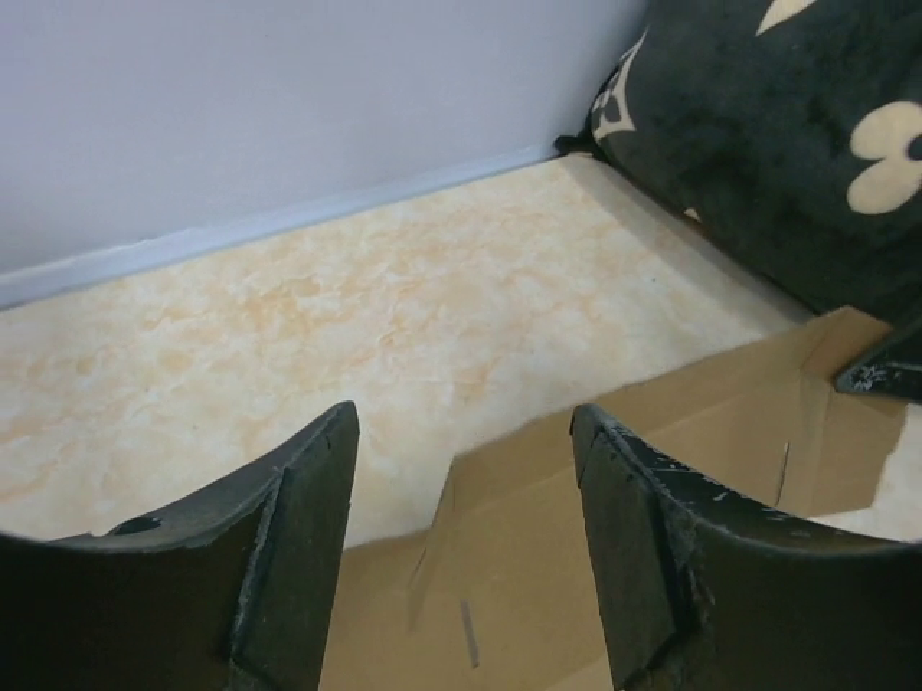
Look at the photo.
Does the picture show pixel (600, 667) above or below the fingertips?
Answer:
below
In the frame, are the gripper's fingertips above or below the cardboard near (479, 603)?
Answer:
above
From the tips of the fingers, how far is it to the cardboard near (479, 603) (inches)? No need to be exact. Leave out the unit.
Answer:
9
